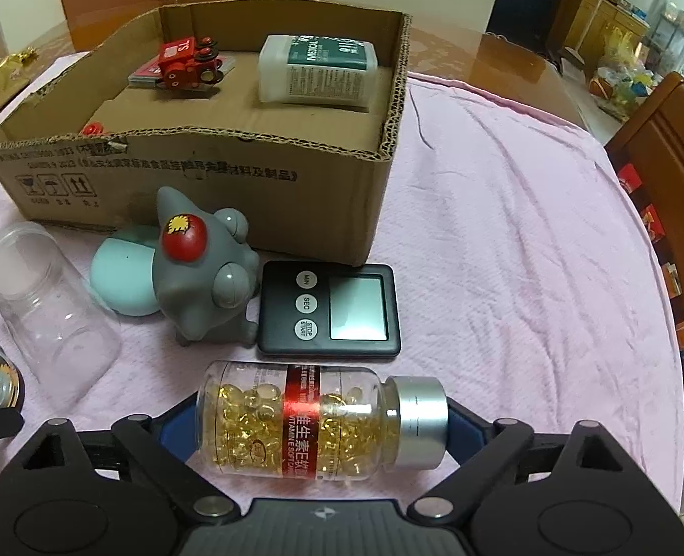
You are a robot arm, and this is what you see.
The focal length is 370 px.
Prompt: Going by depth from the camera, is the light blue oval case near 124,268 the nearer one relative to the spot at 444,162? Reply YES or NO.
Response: YES.

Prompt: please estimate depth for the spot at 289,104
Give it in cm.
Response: Approx. 25.2 centimetres.

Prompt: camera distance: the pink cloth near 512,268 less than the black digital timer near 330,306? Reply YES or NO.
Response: NO.

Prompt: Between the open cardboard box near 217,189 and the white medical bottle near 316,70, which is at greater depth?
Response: The white medical bottle.

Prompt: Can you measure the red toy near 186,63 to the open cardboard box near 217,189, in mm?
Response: Approx. 155 millimetres.

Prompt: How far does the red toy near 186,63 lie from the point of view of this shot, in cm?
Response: Approx. 23.1 centimetres.

